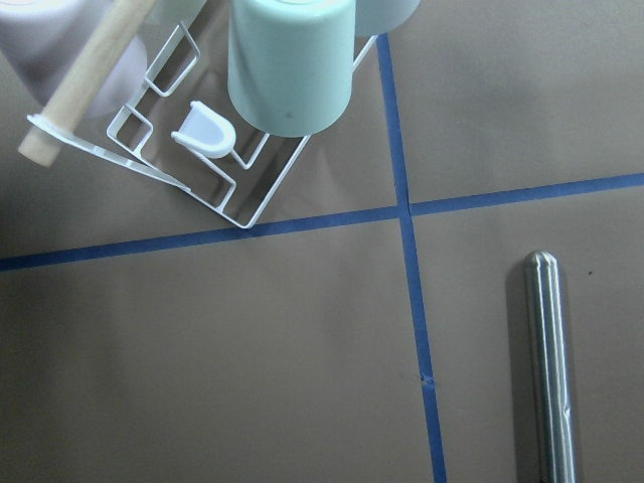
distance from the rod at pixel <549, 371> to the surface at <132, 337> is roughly 323mm
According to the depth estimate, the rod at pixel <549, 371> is 353mm from the camera.
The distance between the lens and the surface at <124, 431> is 368mm.
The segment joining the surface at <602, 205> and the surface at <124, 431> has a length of 414mm.
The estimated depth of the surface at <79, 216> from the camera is 369mm.
